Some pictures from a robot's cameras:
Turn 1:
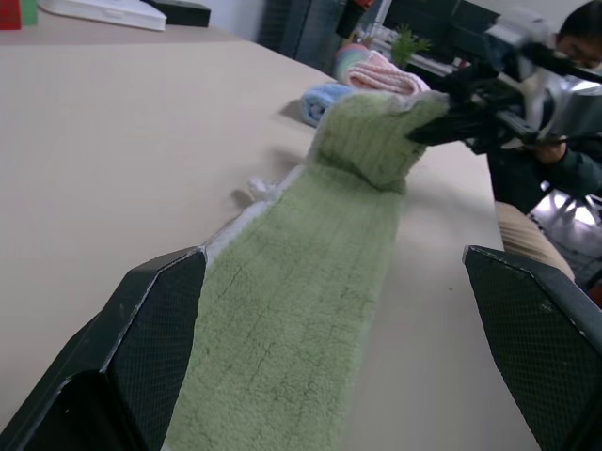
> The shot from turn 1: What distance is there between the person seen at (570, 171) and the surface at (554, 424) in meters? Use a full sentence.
The surface at (554, 424) lies at a distance from the person seen at (570, 171) of about 1.030 meters.
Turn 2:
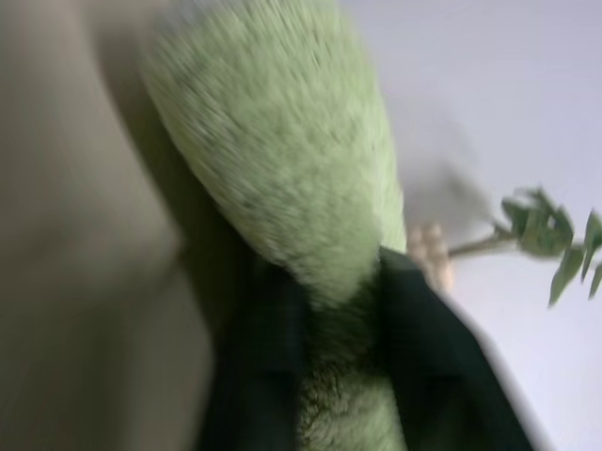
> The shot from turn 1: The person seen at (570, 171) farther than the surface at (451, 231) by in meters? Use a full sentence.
Relative to the camera, the person seen at (570, 171) is deeper than the surface at (451, 231) by 0.500 meters.
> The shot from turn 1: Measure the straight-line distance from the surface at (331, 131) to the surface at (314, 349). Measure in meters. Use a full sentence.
The estimated distance from the surface at (314, 349) to the surface at (331, 131) is 0.249 meters.
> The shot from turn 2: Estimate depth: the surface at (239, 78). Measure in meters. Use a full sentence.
Along the camera's viewing axis, the surface at (239, 78) is 0.060 meters out.
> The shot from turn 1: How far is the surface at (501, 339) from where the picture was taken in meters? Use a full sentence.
The estimated depth of the surface at (501, 339) from the camera is 0.082 meters.
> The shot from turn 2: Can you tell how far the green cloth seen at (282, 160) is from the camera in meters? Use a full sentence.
The camera is separated from the green cloth seen at (282, 160) by 0.064 meters.
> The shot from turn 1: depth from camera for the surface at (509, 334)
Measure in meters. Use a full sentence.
The surface at (509, 334) is at a depth of 0.079 meters.
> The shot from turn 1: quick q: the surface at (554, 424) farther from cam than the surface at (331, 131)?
No.
